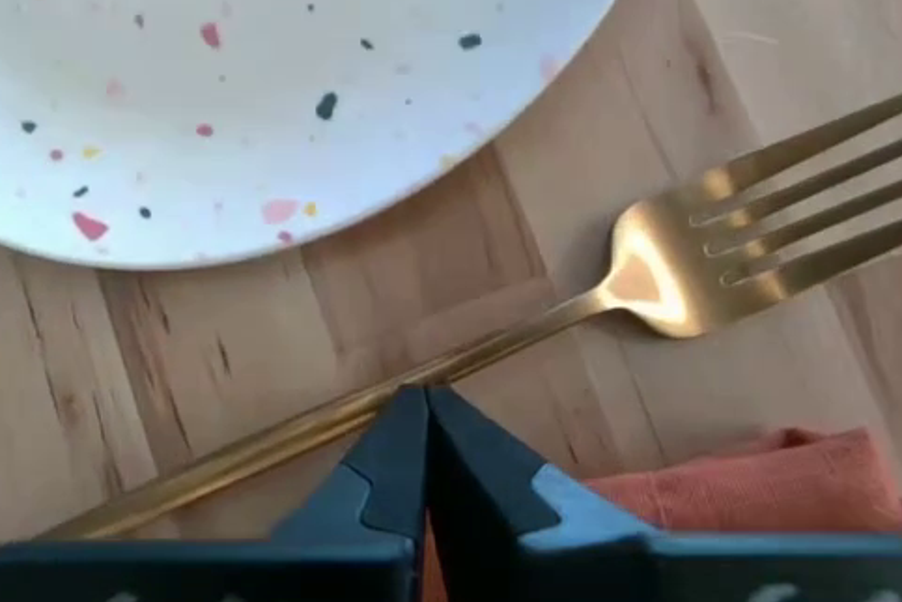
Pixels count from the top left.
Question: Is a left pan the correct fix for the plate at 193,100 being off-centre?
Answer: yes

Question: From the camera's view, is it false that the gold fork at 660,277 is to the right of the gripper?
Answer: no

